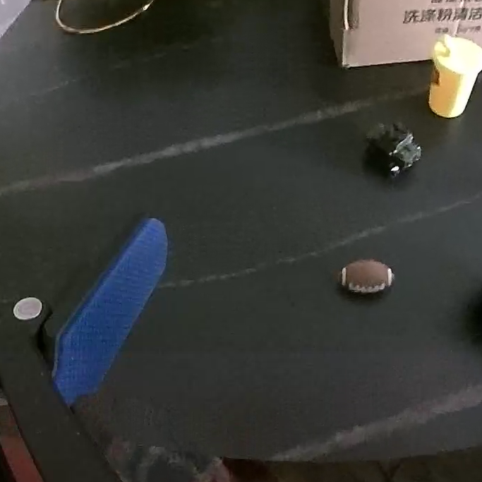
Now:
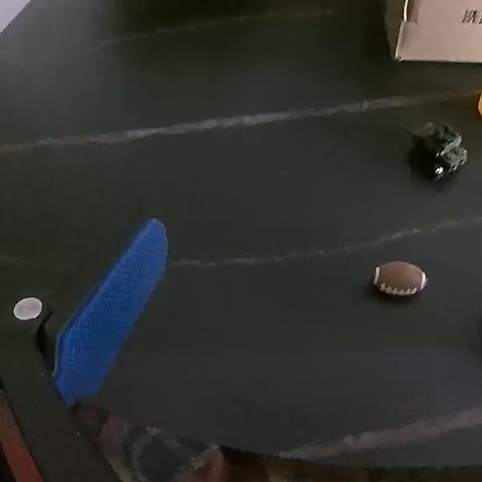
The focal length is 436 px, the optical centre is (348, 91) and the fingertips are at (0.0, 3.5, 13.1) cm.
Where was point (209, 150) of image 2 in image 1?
[174, 176]
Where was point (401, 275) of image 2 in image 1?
[367, 273]
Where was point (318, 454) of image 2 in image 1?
[313, 452]
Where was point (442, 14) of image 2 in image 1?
[382, 18]
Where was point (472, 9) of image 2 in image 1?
[411, 9]
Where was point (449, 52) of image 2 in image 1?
[395, 53]
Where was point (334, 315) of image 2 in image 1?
[308, 318]
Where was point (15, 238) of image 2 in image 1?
[1, 281]
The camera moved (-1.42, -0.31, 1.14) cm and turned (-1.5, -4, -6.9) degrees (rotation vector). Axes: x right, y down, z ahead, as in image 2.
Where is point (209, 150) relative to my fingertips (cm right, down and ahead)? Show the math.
Match in image 1: (174, 176)
Lens distortion: too large to triangulate
Estimated depth ≈ 29.9 cm
Right of the camera ≈ -9.9 cm
Down from the camera ≈ 4.2 cm
From the fingertips = (right, down, depth) - fingertips = (-9.9, 4.2, 29.9) - (0.0, 3.5, 13.1) = (-9.9, 0.7, 16.8) cm
Would closing now pinch that exact spot? no
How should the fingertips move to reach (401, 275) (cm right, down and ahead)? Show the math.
Match in image 1: (367, 273)
Lens distortion: too large to triangulate
Estimated depth ≈ 22.8 cm
Right of the camera ≈ 3.0 cm
Down from the camera ≈ 10.3 cm
From the fingertips = (right, down, depth) - fingertips = (3.0, 10.3, 22.8) - (0.0, 3.5, 13.1) = (3.0, 6.8, 9.7) cm
Would closing now pinch that exact spot? no
